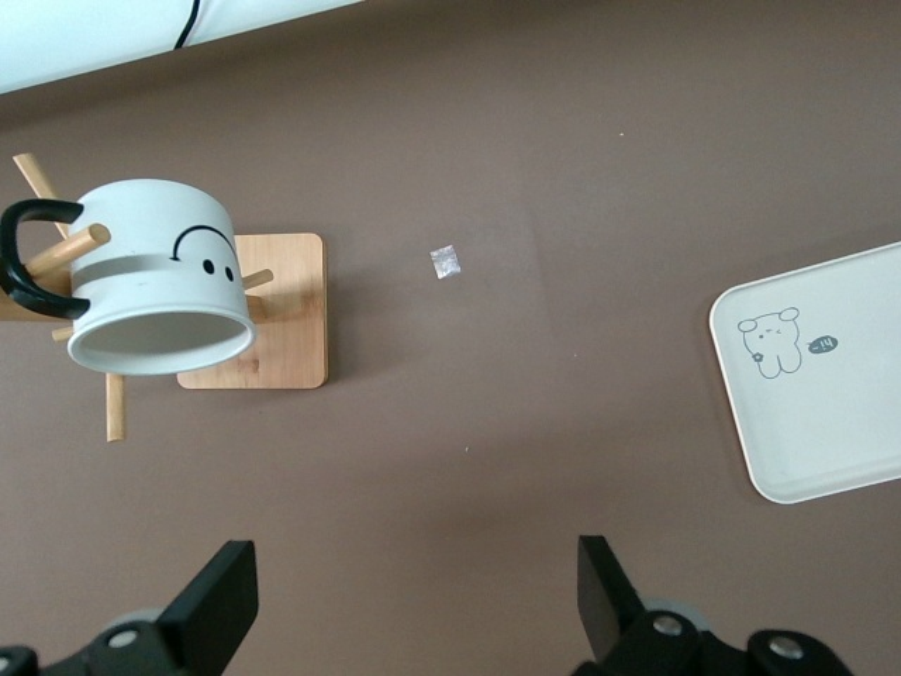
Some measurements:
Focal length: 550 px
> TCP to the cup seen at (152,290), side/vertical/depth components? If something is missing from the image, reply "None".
0.143 meters left, 0.079 meters up and 0.118 meters forward
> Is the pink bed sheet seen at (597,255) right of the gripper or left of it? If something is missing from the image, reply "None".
None
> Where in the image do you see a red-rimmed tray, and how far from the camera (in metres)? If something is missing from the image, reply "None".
None
